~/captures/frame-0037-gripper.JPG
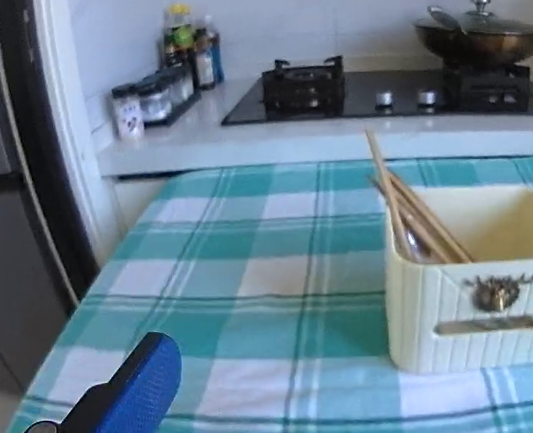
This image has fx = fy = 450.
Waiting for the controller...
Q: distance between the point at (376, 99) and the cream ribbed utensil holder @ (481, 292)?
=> roughly 63.2 centimeters
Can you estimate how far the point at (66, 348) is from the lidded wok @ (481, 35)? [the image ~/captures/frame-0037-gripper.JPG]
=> roughly 90.2 centimeters
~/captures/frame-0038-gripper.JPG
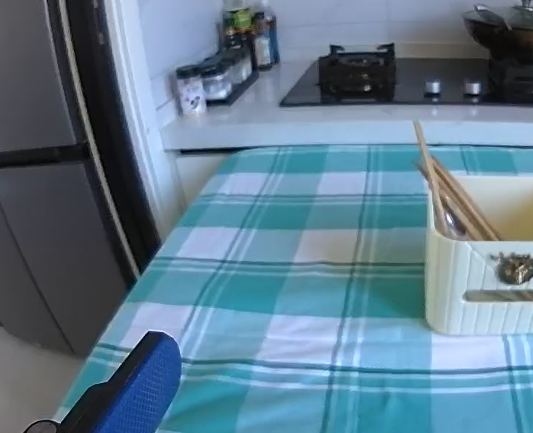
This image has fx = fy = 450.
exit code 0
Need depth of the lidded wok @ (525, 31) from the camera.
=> roughly 78.3 centimeters
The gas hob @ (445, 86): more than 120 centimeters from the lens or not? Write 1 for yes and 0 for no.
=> 0
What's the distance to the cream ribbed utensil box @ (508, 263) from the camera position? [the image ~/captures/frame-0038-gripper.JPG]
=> roughly 36.2 centimeters
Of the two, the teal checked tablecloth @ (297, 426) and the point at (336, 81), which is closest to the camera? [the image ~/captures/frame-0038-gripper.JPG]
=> the teal checked tablecloth @ (297, 426)
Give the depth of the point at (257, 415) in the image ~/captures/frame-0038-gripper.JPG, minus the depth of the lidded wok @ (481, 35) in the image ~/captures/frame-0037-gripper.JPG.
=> -38.8 centimeters
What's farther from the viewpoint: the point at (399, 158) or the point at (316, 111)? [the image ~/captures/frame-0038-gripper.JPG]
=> the point at (316, 111)
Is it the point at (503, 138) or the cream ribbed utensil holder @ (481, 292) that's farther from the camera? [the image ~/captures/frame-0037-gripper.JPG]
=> the point at (503, 138)
